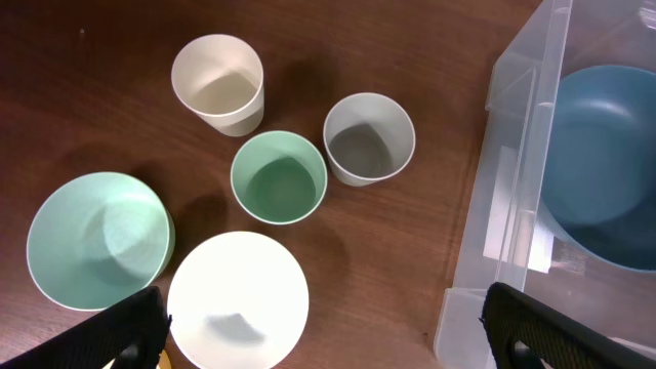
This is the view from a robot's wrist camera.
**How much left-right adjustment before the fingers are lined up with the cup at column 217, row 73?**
11.0 centimeters to the left, approximately.

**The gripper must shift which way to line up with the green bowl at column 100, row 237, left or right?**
My answer: left.

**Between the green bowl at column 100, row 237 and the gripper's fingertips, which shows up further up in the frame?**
The green bowl at column 100, row 237 is further up in the frame.

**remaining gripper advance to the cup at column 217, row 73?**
27.4 centimeters more.

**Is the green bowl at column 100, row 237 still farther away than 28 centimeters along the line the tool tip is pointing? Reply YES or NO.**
NO

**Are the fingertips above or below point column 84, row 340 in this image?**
The fingertips appear above point column 84, row 340 in the image.

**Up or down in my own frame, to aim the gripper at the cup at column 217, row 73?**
To aim directly at the cup at column 217, row 73, the end effector must shift, in its own frame, up.

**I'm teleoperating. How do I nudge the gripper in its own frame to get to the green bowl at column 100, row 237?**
You'd move 22.8 centimeters to the left, 12.0 centimeters down and 20.3 centimeters forward.

